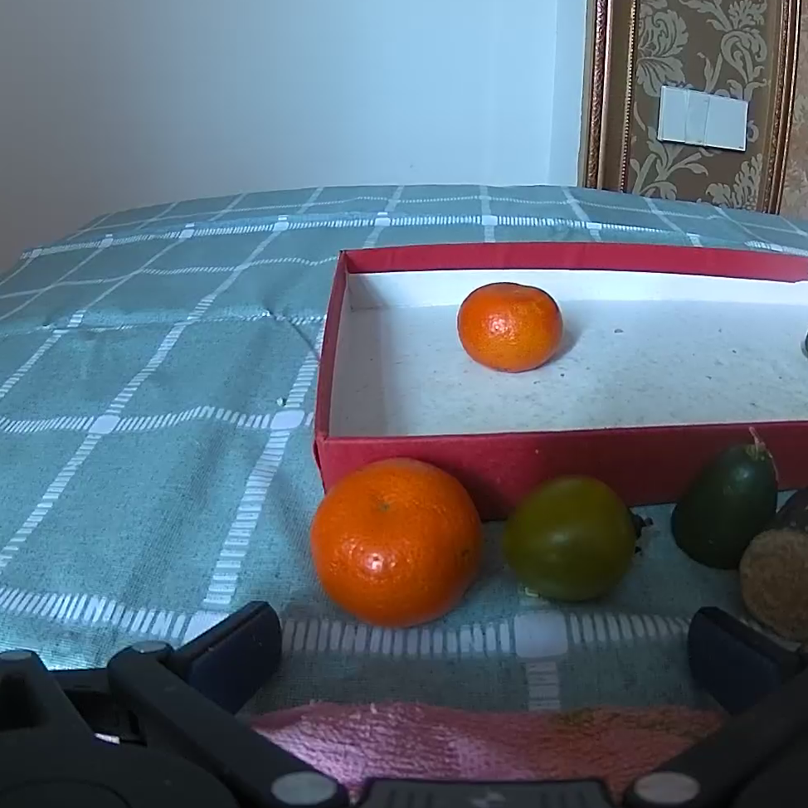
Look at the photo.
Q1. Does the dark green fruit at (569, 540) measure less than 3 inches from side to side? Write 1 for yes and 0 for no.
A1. 1

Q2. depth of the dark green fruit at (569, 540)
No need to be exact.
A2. 6 inches.

